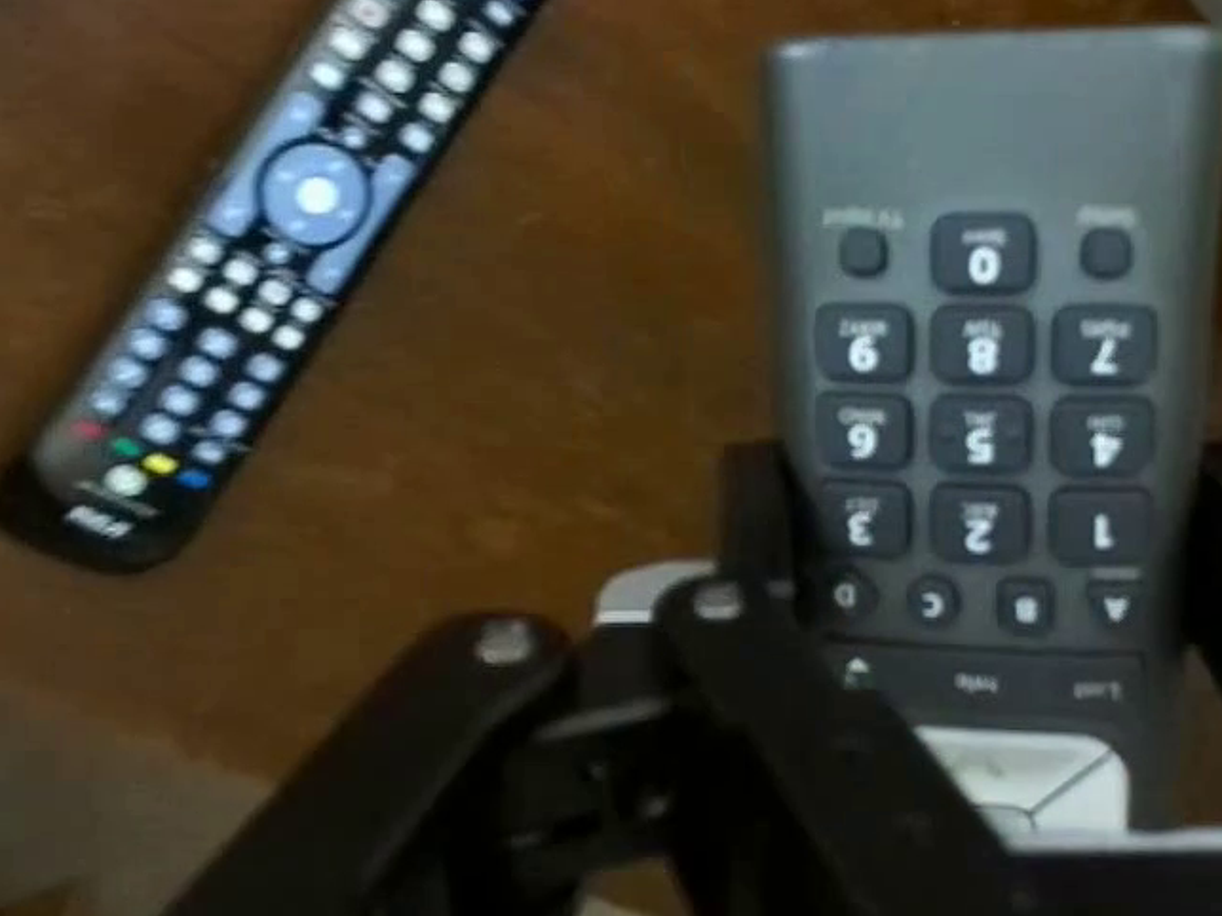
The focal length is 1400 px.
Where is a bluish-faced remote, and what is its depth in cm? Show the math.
Pixel: (284, 206)
Edge pixels: (220, 171), (366, 268)
Size in the image = sqrt((366 - 220)^2 + (268 - 171)^2) = 175 px
Physical size: about 4.3 cm
Depth = focal length * physical size / size in the image = 1400 * 4.3 / 175 = 34.4 cm
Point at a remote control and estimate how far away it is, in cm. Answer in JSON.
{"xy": [998, 390], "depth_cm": 15.4}
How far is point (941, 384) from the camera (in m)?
0.15
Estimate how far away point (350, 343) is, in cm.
39.7
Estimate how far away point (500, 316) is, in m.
0.42
